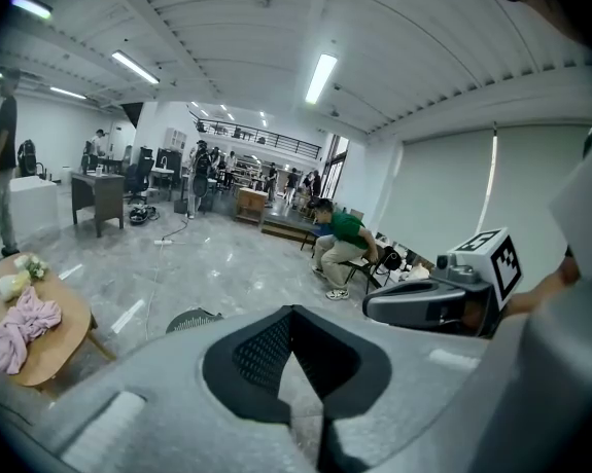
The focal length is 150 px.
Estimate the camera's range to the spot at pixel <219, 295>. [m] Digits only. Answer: 1.31
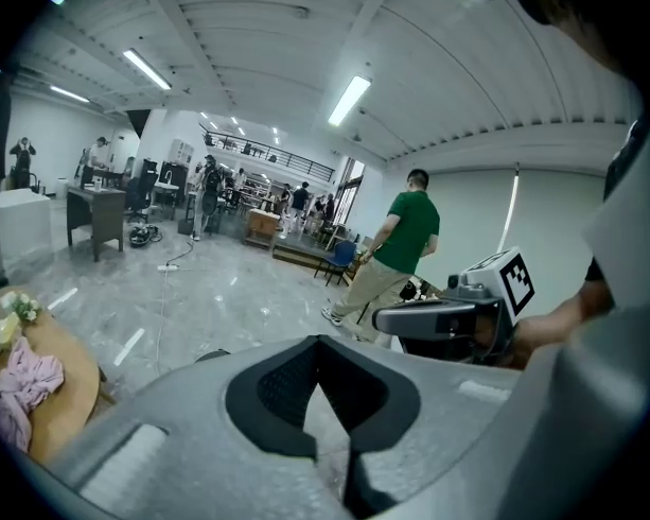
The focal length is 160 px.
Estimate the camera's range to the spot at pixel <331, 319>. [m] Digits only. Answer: 1.81
